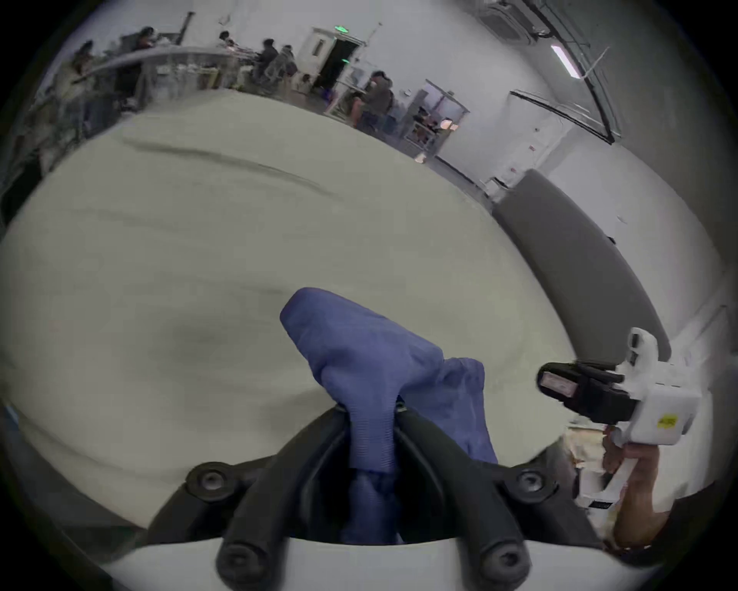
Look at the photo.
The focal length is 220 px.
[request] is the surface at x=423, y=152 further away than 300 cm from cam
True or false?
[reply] true
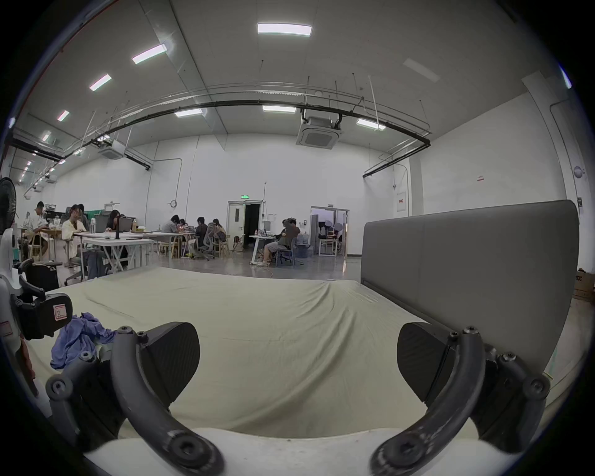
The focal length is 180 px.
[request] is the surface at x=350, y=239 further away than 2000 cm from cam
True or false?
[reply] false
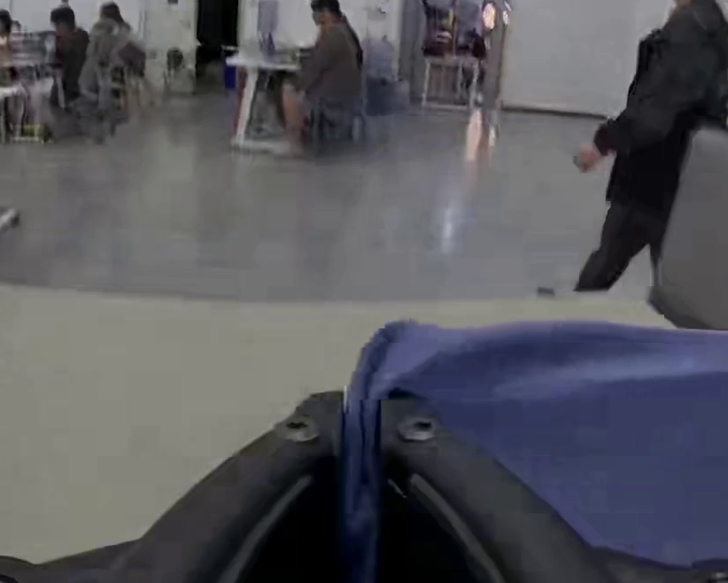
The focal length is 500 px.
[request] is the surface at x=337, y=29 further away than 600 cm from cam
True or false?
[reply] false
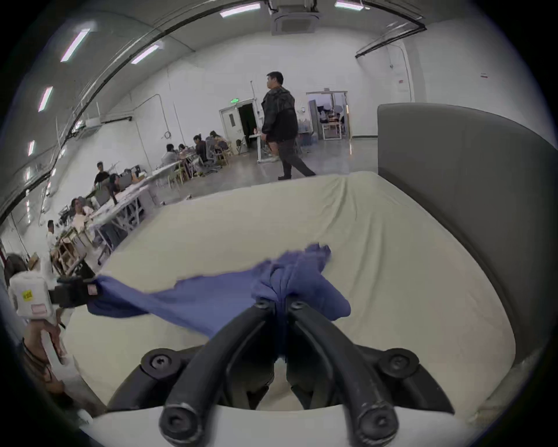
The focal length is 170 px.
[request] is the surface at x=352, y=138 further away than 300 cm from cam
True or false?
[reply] true
